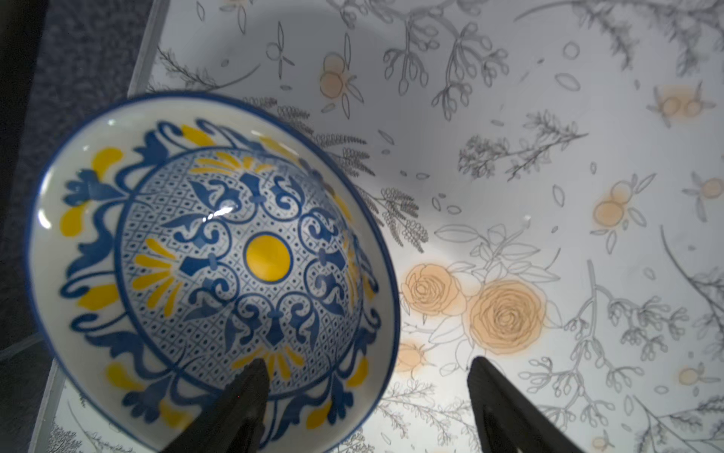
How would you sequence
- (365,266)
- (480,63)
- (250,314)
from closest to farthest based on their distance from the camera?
(365,266) < (480,63) < (250,314)

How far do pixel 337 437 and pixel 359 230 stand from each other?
7.0 centimetres

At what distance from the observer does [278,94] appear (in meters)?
0.119

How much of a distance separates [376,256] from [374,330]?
0.083ft

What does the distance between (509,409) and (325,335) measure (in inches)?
3.02

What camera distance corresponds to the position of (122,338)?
10.0 centimetres

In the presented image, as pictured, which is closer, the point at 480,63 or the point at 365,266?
the point at 365,266

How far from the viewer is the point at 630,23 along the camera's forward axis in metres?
0.103

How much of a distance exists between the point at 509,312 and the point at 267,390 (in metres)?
0.117

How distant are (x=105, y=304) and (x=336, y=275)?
0.089m

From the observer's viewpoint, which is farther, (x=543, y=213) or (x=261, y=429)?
(x=543, y=213)

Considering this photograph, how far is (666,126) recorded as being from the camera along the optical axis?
0.109m

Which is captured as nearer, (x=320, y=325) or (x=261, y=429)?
(x=261, y=429)

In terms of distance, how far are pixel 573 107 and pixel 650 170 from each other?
44 mm

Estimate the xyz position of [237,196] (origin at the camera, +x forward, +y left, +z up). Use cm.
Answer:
(11.6, 5.9, 1.2)

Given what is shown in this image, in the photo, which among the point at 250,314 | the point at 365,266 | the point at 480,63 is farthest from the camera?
the point at 250,314

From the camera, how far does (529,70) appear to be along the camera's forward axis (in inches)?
4.29

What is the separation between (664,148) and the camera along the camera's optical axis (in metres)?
0.111

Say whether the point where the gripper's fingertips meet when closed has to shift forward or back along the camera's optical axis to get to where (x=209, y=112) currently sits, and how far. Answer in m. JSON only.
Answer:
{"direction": "back", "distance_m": 0.024}

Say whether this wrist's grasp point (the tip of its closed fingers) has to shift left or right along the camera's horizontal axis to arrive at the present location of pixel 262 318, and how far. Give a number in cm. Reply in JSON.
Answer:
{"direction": "left", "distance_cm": 5.3}

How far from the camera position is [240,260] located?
0.127 metres

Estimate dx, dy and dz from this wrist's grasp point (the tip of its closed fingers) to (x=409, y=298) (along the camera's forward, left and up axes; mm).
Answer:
(37, -23, 15)

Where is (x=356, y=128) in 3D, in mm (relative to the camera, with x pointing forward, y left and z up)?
(119, 5, 42)

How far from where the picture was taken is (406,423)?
146mm

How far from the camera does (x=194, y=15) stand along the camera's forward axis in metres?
0.115

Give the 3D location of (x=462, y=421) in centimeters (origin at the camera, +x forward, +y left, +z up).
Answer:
(14.4, -5.4, -10.4)

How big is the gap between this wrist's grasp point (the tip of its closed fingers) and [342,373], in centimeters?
1.1
